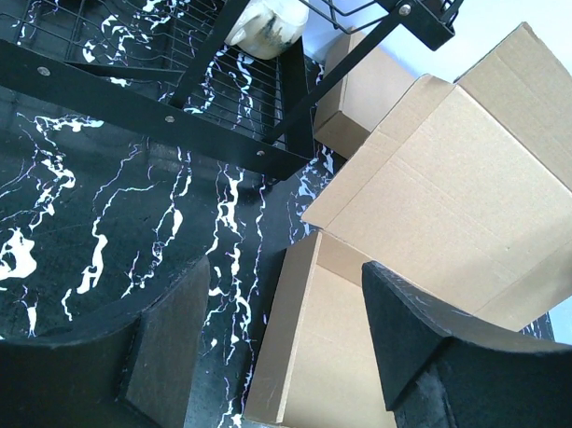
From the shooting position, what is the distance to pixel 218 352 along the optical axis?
0.336 m

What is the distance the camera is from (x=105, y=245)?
316 mm

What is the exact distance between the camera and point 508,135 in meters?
0.307

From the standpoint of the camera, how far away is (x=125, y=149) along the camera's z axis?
14.04 inches

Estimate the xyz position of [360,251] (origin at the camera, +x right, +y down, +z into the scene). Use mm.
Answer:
(81, 40, 392)

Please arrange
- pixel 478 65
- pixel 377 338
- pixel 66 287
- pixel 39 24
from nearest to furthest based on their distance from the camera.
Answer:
1. pixel 377 338
2. pixel 478 65
3. pixel 66 287
4. pixel 39 24

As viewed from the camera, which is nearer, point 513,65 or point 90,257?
point 513,65

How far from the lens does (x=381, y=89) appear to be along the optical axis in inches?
21.06

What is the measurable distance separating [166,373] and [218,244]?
0.283 metres

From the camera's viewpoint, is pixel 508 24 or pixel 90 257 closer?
pixel 90 257

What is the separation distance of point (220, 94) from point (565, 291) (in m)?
0.480

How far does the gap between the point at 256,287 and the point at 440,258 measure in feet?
0.674

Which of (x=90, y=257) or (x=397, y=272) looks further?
(x=397, y=272)

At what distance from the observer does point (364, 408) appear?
0.397 meters

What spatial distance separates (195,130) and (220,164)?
0.254 feet

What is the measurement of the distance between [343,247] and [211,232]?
140 mm

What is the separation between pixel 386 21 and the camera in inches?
9.91

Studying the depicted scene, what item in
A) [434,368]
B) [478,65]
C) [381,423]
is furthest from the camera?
[381,423]

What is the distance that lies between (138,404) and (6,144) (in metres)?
0.316

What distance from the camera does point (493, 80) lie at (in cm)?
27.7

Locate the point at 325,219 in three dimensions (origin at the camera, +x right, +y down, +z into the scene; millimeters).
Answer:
(38, 6, 355)

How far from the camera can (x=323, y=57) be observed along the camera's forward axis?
58.4 cm

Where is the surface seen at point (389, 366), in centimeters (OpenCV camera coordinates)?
(3.0, 4.4, 10.3)
